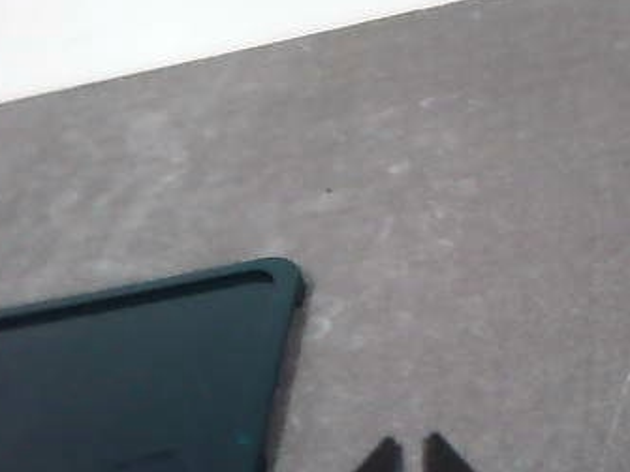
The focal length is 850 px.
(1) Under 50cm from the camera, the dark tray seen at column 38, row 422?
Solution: yes
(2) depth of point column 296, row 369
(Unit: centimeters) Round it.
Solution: Approximately 34cm.
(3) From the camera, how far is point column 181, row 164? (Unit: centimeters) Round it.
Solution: Somewhere near 55cm.
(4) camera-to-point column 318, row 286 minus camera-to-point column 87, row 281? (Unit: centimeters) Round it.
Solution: Roughly -7cm.
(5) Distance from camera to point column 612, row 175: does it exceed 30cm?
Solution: yes
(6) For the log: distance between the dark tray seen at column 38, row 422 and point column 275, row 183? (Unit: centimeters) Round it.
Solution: ~19cm
